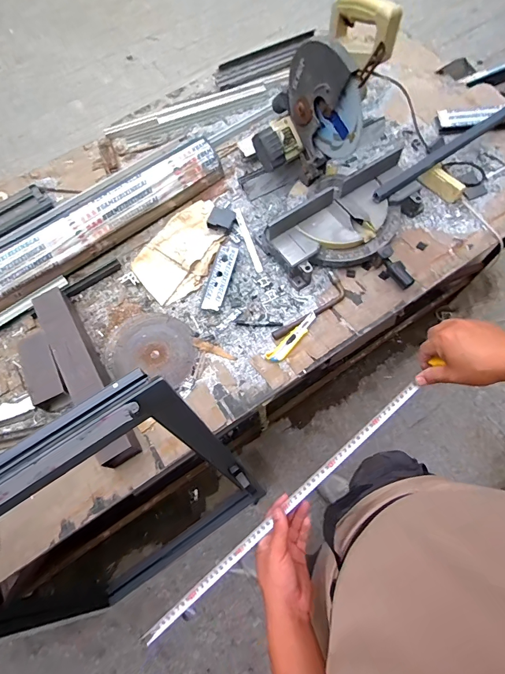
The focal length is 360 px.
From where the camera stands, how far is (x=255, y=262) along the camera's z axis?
108.9cm

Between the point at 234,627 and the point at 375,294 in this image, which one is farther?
the point at 234,627

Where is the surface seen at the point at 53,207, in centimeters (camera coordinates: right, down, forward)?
(-65.9, -42.8, 119.3)

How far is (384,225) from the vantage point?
3.407 feet

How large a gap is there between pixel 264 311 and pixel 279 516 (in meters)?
0.58

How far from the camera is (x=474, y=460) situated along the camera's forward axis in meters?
1.51

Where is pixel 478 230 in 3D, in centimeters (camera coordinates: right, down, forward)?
(67.6, -31.9, 107.8)

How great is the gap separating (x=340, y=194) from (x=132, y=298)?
0.68 metres

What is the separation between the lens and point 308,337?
979mm

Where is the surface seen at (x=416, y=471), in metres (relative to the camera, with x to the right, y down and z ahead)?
(0.334, 0.274, 0.734)

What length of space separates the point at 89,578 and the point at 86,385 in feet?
3.11

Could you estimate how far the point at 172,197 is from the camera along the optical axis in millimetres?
1133

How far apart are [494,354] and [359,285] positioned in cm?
56.2

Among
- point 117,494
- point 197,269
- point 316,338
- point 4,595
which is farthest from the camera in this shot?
point 4,595

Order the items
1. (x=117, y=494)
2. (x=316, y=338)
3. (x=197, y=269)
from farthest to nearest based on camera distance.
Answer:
(x=197, y=269)
(x=316, y=338)
(x=117, y=494)

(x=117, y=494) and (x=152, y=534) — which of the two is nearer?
(x=117, y=494)

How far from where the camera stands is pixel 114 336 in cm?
104.3

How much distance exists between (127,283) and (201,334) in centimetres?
29.7

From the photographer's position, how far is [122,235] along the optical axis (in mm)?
1111

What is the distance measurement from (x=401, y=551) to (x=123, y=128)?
58.40 inches

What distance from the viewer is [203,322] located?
103.8 centimetres

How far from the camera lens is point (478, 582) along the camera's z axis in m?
0.29
